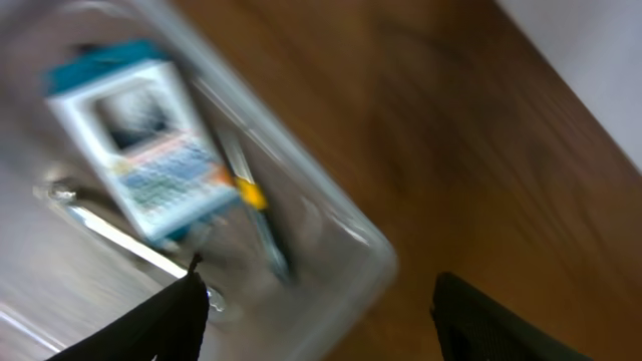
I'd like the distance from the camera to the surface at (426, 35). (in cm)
31.7 cm
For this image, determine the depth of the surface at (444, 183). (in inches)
13.5 in
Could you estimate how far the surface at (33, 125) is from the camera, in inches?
10.1 in
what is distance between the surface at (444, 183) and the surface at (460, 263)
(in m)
0.094 m
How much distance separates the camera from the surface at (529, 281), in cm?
38.4 cm
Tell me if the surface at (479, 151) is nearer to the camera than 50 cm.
Yes
